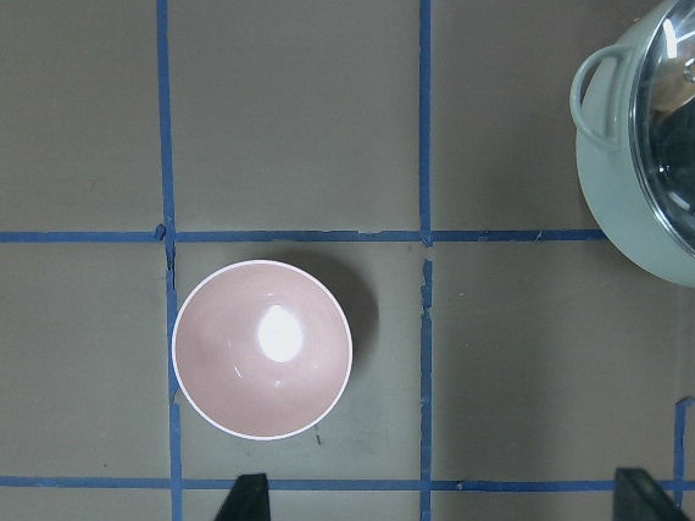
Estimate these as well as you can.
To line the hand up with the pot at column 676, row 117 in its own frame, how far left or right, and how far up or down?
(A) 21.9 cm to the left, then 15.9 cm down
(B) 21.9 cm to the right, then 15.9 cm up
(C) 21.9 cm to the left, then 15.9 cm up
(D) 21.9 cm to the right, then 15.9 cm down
B
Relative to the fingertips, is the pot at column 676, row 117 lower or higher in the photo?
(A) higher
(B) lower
A
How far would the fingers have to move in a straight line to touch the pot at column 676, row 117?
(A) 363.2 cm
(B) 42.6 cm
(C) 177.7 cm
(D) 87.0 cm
B
